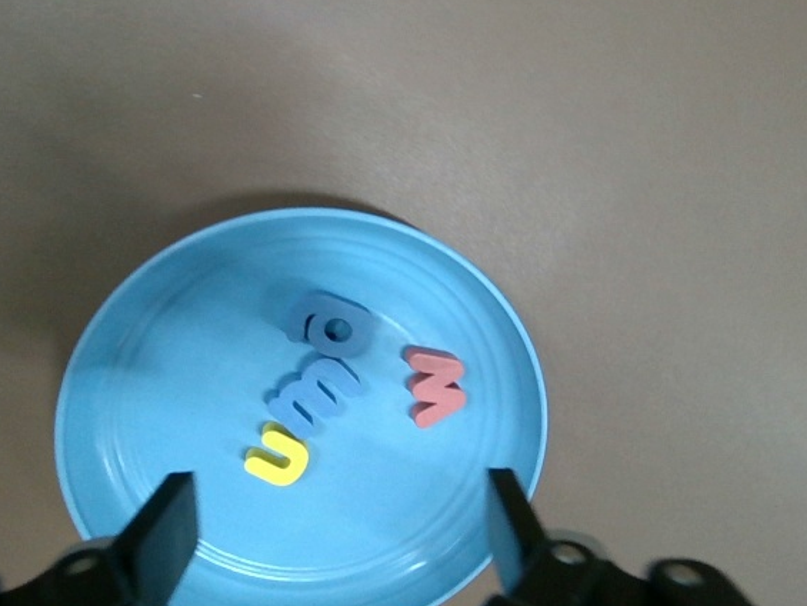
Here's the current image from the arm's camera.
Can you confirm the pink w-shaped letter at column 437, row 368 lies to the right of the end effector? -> yes
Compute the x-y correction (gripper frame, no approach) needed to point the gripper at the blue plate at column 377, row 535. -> right: 1.1 cm, down: 6.9 cm
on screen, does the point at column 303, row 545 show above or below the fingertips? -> below
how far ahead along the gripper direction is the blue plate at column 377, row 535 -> 8.5 cm
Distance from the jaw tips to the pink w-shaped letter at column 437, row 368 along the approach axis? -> 7.6 cm
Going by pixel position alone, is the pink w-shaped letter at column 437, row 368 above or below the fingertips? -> above
